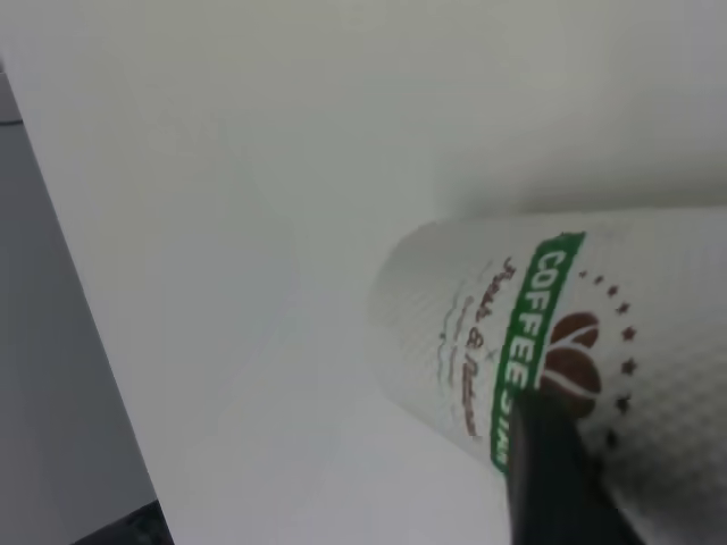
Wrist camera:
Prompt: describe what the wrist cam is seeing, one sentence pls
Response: A white cup or similar container with a green band and brown coffee bean logo lies on a plain pale surface, with a blurry dark shape in front of it at the bottom of the frame.

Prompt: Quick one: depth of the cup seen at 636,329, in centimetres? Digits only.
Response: 11.4

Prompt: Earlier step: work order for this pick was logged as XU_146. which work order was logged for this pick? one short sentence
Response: The work order logged was XU_146.

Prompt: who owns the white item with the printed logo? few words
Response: Can't tell from the photo.

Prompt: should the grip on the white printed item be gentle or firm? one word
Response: Gentle

